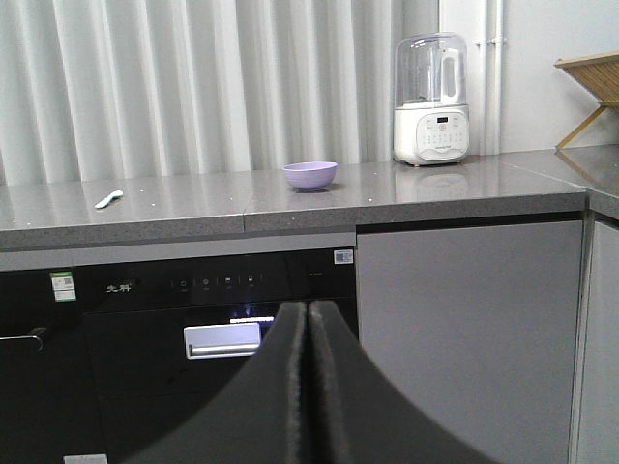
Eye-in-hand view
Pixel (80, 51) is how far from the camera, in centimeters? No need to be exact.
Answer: about 153 centimeters
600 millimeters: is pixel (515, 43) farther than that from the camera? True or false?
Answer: true
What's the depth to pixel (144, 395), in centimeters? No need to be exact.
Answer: about 107 centimeters
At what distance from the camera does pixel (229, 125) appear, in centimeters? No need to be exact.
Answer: about 154 centimeters
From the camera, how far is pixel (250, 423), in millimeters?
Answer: about 68 millimeters
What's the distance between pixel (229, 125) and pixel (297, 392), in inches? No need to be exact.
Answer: about 60 inches
